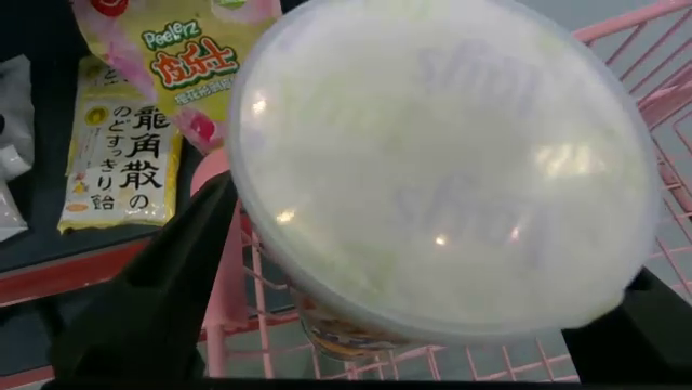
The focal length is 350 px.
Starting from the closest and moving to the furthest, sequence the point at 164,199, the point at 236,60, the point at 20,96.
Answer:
the point at 236,60 → the point at 164,199 → the point at 20,96

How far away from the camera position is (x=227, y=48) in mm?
292

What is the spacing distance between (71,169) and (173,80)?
0.634ft

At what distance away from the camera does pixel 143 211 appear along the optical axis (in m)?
0.386

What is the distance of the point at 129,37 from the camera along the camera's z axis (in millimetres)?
293

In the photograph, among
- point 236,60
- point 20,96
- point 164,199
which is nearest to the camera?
point 236,60

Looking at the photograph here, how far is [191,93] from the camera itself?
1.077 ft

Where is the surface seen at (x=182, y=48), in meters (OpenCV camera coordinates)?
(-0.135, -0.121, 0.295)

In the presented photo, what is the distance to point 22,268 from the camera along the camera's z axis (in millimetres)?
392

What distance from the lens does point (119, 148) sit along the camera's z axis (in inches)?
16.06

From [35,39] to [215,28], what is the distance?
0.369 meters

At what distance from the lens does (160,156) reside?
1.322 feet

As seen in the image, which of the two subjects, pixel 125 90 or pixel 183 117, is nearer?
pixel 183 117

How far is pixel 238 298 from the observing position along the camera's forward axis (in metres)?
0.156

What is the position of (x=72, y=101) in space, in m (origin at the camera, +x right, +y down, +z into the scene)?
(-0.364, -0.123, 0.476)

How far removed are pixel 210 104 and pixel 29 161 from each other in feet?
0.877

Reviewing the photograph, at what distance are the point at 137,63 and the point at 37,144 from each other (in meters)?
0.259

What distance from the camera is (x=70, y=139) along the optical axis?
1.481ft

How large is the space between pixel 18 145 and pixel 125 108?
13.6 cm

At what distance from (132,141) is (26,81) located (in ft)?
0.700

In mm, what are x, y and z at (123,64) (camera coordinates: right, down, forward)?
(-192, -112, 308)

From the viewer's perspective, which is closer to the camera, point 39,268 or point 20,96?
point 39,268

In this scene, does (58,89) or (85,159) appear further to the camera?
(58,89)
